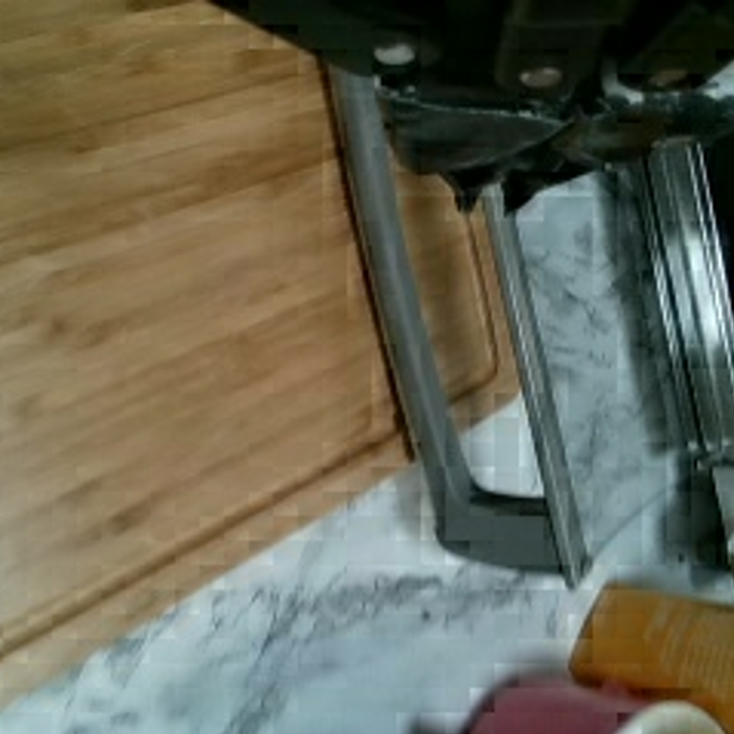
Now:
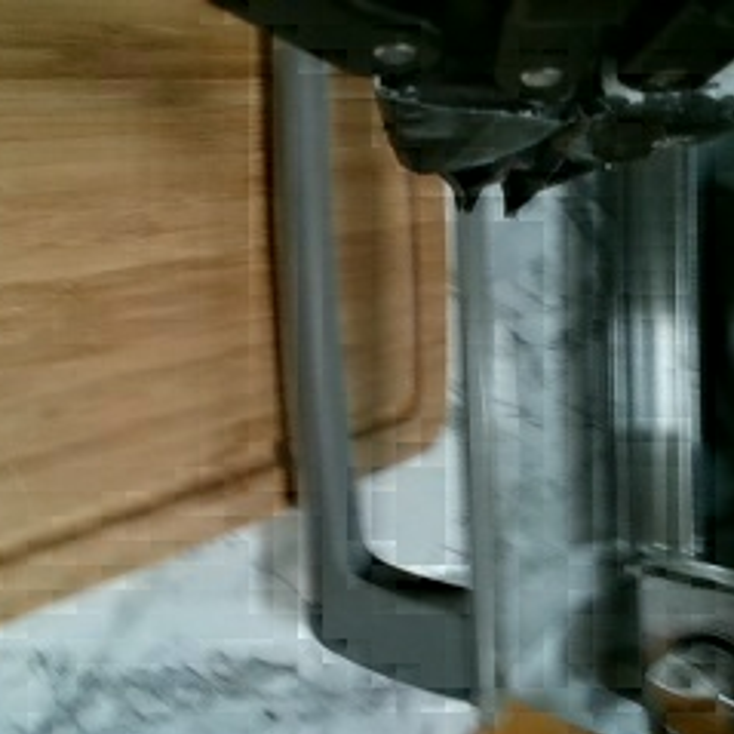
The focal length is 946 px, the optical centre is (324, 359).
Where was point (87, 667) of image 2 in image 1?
[290, 594]
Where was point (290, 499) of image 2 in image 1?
[409, 455]
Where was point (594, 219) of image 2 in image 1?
[626, 184]
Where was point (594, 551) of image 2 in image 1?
[671, 455]
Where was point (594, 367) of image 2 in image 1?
[647, 306]
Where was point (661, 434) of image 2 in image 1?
[709, 348]
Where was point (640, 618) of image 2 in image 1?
[718, 502]
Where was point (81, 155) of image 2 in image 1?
[226, 248]
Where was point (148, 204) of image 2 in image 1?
[276, 269]
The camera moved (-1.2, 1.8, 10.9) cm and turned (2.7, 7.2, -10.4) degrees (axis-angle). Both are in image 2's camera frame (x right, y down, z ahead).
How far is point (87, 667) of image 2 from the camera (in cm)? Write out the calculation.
Match in image 1: (290, 594)
Lens distortion: small
With the camera's turn undone = (290, 594) rotated by (-2.7, -7.2, 10.4) degrees = (122, 624)
Parallax in y = 624 - 667 = -43 px
Pixels from centre = 624 - 359 = 265 px
Depth = (focal length * move down - pixels from centre * move ahead) / parallax = (946 * 1.8 - 265 * 10.9) / (-43) = (1702.8 - 2888.5) / (-43) = -1185.7 / (-43) = 27.6 cm
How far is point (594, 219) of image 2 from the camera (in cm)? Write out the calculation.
Match in image 1: (626, 184)
Lens distortion: small
With the camera's turn undone = (626, 184) rotated by (-2.7, -7.2, 10.4) degrees = (520, 279)
Parallax in x = 520 - 594 = -74 px
Pixels from centre = 520 - 324 = 196 px
Depth = (focal length * move right - pixels from centre * move ahead) / parallax = (946 * (-1.2) - 196 * 10.9) / (-74) = (-1135.2 - 2136.4) / (-74) = -3271.6 / (-74) = 44.2 cm
